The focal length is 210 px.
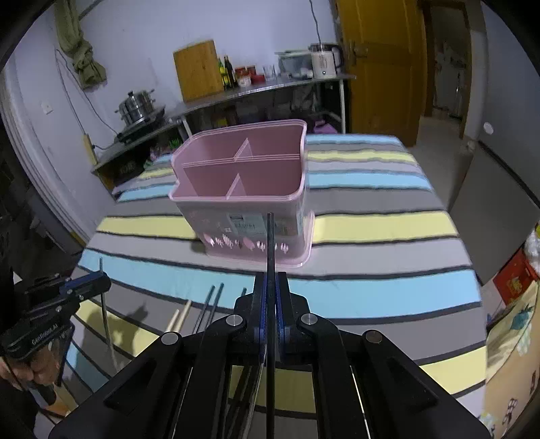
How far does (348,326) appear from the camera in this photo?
185 millimetres

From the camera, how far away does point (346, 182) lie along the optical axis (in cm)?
32.7

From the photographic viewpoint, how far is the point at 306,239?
9.97 inches

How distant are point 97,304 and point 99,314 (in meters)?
0.025

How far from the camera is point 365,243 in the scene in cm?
24.5

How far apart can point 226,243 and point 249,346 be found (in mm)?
193

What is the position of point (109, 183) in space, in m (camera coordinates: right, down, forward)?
(-1.156, -0.312, 1.167)

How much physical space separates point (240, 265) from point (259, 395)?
161 millimetres

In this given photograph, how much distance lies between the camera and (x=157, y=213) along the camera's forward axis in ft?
1.244

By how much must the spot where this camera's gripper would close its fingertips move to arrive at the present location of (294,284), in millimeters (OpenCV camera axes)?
(29, 30, 102)

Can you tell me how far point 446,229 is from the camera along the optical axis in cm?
21.5

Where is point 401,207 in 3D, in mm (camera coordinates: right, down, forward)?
(200, -28, 267)

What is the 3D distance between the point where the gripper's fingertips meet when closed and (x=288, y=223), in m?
0.080

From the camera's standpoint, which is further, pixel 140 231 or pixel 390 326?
pixel 140 231

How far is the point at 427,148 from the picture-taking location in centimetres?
156.3

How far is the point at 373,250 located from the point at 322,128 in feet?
4.328

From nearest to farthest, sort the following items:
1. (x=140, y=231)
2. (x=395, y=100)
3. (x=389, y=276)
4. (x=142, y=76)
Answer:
(x=389, y=276)
(x=140, y=231)
(x=142, y=76)
(x=395, y=100)

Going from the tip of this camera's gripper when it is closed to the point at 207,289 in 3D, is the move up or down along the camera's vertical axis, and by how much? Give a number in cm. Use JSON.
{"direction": "down", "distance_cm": 4.4}

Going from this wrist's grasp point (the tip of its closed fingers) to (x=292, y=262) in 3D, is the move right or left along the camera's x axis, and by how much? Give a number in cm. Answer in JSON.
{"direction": "right", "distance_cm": 2.7}

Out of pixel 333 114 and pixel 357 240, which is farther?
pixel 333 114

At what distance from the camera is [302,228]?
212mm

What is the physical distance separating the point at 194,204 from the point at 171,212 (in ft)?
0.647

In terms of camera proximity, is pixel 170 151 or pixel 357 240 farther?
pixel 170 151

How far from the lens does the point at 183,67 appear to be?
1084 mm

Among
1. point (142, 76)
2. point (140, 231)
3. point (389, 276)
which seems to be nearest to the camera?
point (389, 276)

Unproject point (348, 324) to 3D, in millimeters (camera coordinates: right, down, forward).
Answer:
(82, 101, 186)

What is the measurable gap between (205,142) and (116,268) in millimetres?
277
